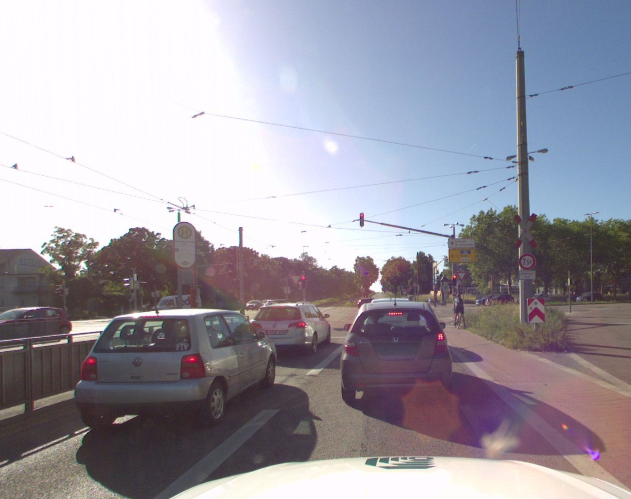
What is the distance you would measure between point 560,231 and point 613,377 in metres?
76.5

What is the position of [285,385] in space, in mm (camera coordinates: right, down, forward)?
(-493, 2436, 7547)

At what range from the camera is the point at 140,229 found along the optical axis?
7278 centimetres

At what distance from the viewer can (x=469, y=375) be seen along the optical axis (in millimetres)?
7641

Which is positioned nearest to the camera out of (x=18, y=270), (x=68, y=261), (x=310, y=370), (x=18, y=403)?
(x=18, y=403)

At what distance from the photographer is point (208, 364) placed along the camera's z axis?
531cm

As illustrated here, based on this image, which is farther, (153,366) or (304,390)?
(304,390)

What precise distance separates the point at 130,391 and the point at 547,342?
10.7m

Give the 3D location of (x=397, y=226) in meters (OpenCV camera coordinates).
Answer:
(5.73, -1.52, 28.15)

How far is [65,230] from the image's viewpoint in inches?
2835

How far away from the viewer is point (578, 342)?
12.4 metres

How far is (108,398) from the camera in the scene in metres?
4.96

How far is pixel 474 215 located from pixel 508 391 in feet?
239

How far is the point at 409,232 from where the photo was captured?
25049mm

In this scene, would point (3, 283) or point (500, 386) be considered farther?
point (3, 283)

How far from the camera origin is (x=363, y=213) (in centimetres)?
2728

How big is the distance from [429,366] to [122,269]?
69616 millimetres

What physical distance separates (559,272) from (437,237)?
54.9 meters

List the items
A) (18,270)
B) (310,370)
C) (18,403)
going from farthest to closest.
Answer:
(18,270), (310,370), (18,403)

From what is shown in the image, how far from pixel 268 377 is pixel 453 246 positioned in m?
24.2

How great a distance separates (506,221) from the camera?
231 feet

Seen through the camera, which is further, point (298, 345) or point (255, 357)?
point (298, 345)

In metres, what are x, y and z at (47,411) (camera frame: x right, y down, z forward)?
(-3.52, 2.19, 6.22)
